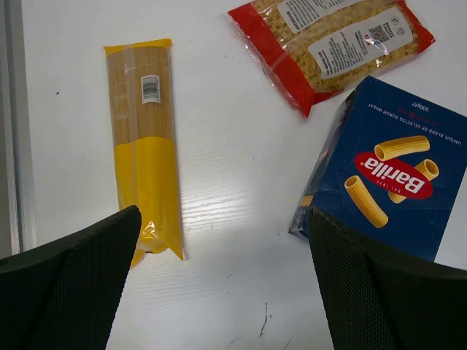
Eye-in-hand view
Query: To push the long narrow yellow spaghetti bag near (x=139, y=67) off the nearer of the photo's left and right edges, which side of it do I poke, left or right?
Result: Right.
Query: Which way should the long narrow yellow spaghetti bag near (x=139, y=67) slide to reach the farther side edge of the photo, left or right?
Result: Right.
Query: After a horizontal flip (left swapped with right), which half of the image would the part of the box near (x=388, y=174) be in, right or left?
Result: Left.
